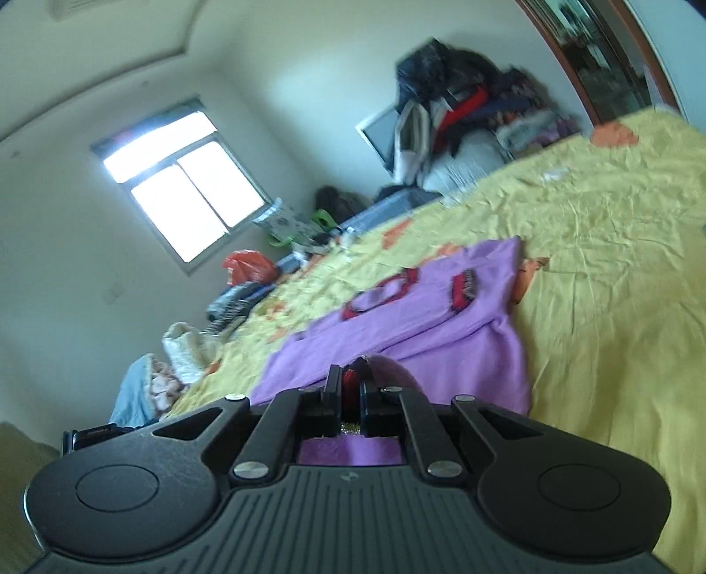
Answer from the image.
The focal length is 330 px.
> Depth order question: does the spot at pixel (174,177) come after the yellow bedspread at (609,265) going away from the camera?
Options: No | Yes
Yes
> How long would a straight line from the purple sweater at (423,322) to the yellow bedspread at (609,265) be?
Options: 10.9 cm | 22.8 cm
22.8 cm
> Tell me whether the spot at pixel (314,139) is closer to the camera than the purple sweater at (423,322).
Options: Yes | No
No
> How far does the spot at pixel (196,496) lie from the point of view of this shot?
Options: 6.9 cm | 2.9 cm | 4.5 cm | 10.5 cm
4.5 cm
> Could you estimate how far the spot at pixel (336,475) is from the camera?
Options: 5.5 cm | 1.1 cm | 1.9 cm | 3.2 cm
5.5 cm
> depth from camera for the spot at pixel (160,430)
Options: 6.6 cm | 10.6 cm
6.6 cm
